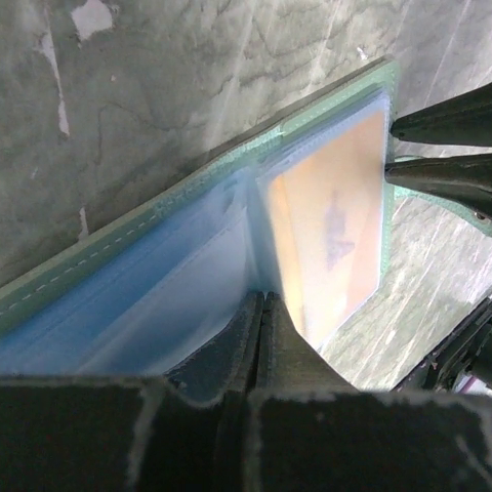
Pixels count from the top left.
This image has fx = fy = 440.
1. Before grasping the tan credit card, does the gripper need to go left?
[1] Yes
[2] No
2
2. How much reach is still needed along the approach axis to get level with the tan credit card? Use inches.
1.2 inches.
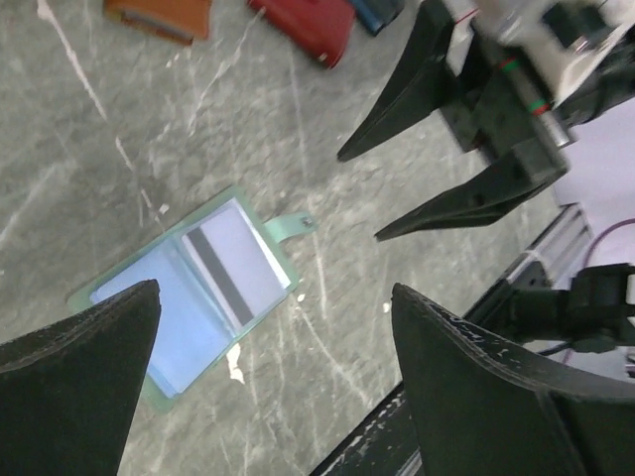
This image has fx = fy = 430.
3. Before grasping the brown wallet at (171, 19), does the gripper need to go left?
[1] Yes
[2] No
1
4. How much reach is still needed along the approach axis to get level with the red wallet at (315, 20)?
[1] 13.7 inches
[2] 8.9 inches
1
